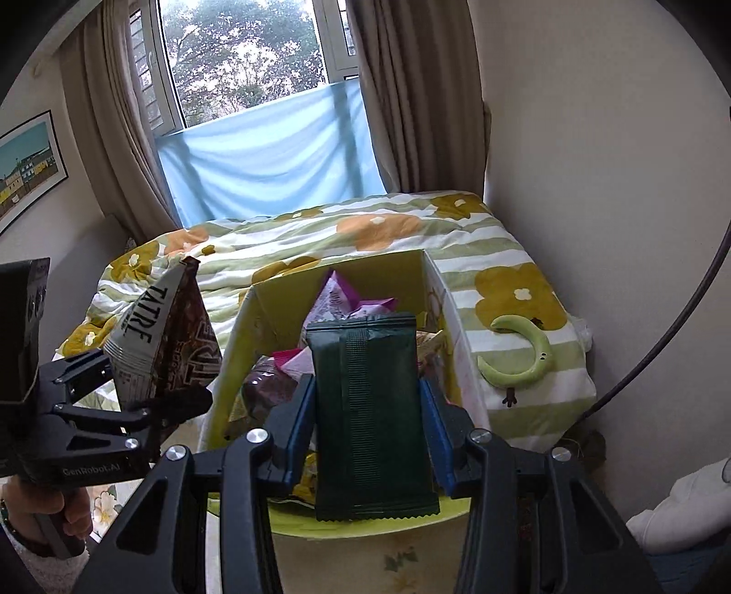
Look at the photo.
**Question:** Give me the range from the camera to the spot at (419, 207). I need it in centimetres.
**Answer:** Approx. 106.8 centimetres.

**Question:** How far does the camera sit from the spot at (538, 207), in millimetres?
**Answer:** Approx. 806 millimetres.

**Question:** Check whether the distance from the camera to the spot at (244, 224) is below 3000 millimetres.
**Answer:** Yes.

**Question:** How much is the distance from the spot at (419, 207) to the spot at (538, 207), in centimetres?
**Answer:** Approx. 47.7 centimetres.

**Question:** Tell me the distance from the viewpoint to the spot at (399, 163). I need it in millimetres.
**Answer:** Approx. 1172 millimetres.

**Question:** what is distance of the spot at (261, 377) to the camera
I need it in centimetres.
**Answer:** Approx. 23.9 centimetres.

